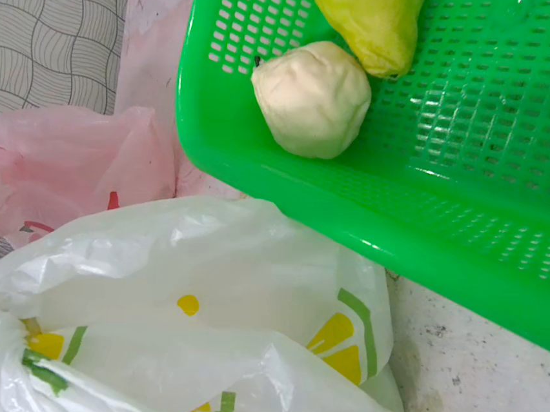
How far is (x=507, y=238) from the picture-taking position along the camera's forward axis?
0.187 metres

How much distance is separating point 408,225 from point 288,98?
0.422 feet

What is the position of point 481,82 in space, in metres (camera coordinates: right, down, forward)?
(0.119, -0.065, 0.249)

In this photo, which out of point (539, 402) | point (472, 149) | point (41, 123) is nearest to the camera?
point (539, 402)

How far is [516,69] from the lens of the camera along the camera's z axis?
236 mm

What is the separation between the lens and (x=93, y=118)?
1.415ft

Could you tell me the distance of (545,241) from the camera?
190 mm

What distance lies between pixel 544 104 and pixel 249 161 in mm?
162

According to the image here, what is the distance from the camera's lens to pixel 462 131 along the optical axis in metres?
0.254

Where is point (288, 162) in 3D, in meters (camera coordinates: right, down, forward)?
(0.009, -0.026, 0.283)

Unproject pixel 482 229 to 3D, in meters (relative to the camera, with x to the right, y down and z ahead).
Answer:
(0.094, 0.010, 0.193)

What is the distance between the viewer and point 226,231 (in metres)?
0.192

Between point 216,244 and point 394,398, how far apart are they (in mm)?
144

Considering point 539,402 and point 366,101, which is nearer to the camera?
point 539,402

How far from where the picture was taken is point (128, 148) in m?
0.418

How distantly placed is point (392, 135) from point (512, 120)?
0.075 meters

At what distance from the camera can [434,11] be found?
279mm

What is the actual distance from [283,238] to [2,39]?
2.088 ft

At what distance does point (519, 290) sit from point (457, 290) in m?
0.019

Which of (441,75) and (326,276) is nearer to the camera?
(326,276)

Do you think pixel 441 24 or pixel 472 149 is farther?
pixel 441 24

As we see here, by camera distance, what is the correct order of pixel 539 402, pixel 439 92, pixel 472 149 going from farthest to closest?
pixel 439 92, pixel 472 149, pixel 539 402

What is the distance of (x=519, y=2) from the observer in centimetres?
23.9
